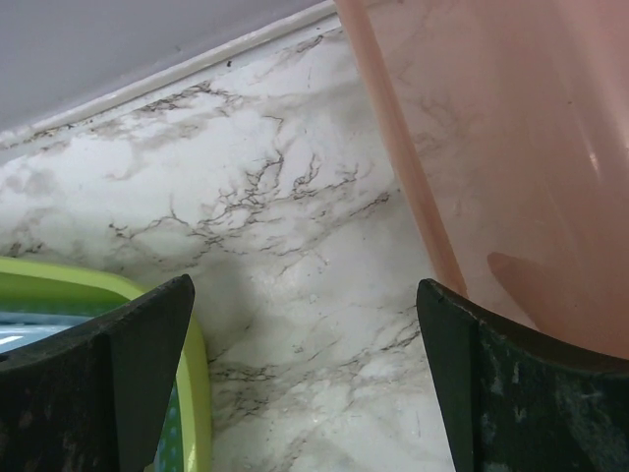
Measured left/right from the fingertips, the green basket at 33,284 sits 16.3 centimetres left.
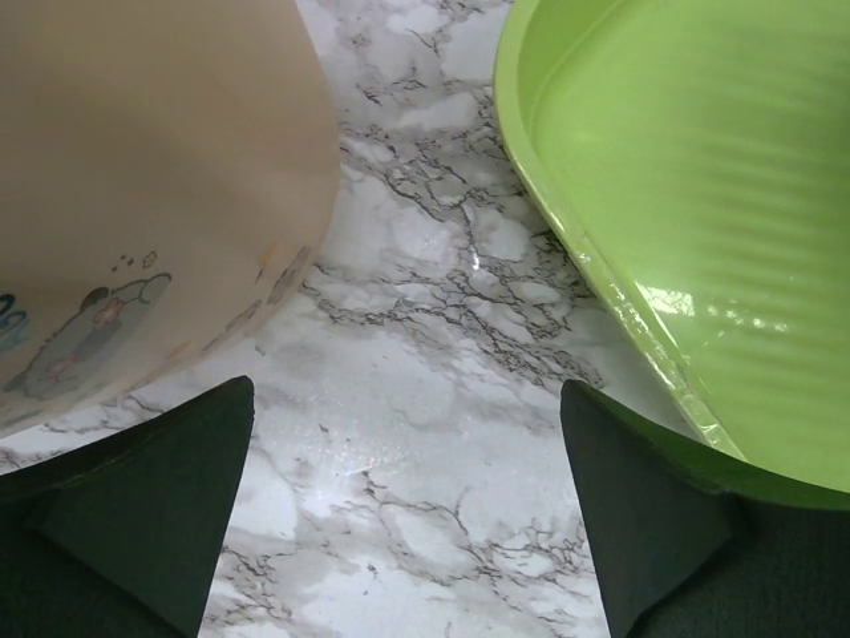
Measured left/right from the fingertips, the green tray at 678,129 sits 13.3 centimetres right.
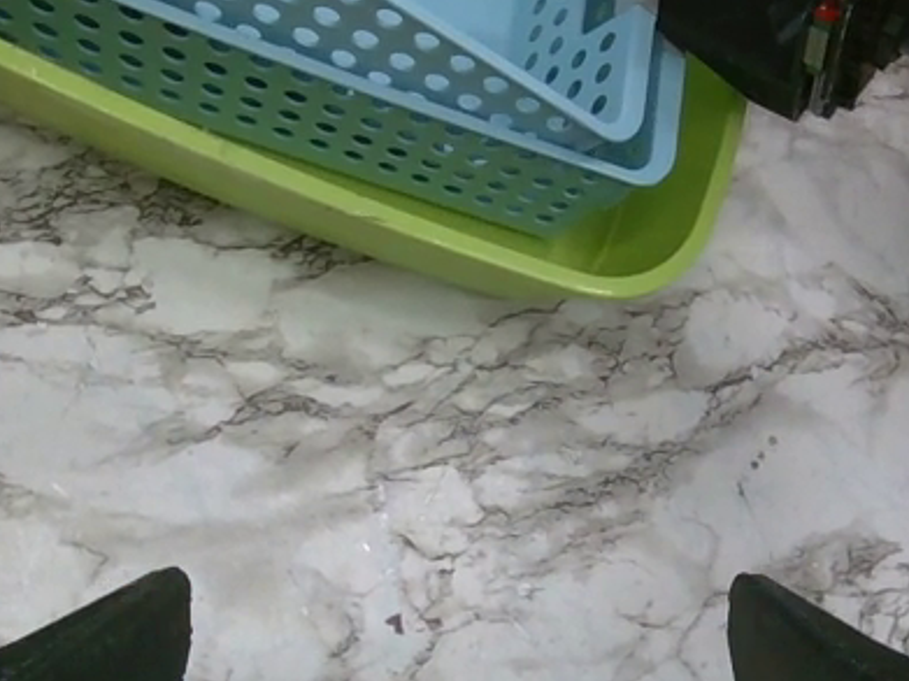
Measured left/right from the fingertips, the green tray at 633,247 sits 6.8 centimetres right.
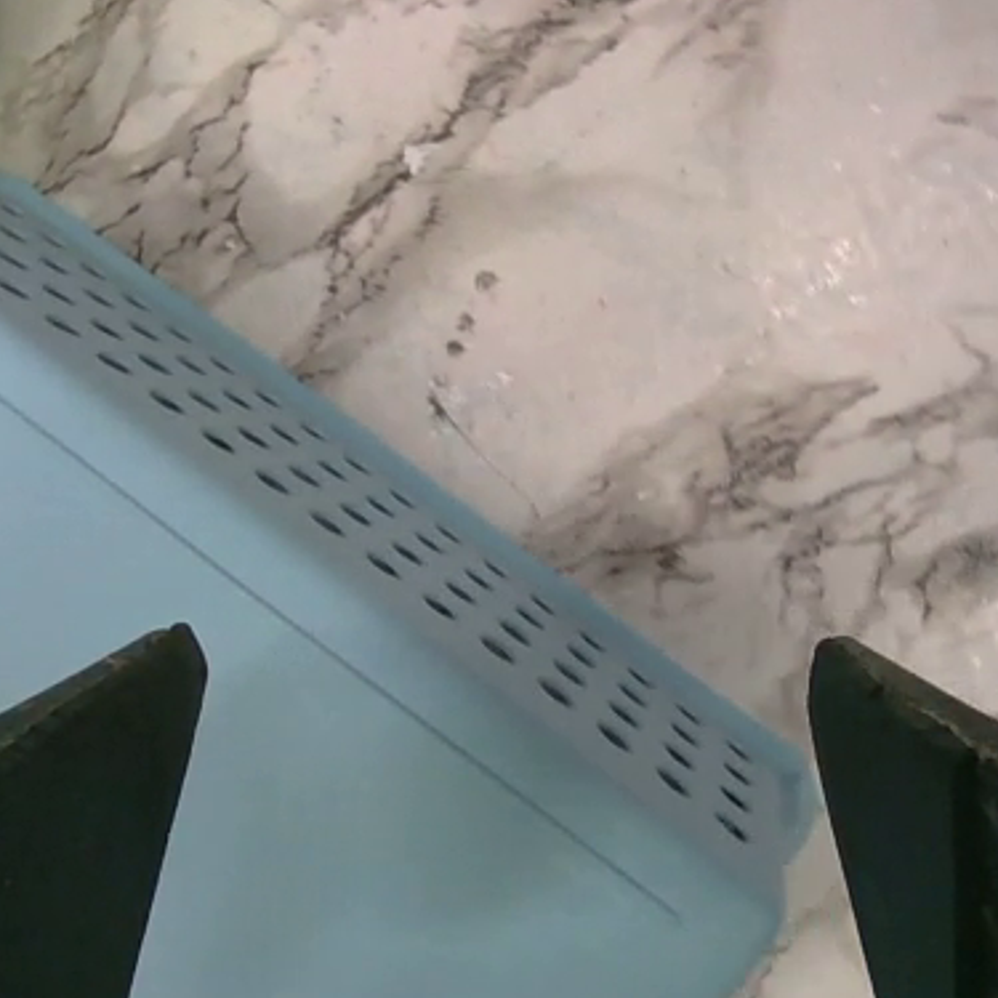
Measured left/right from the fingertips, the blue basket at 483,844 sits 0.5 centimetres left.
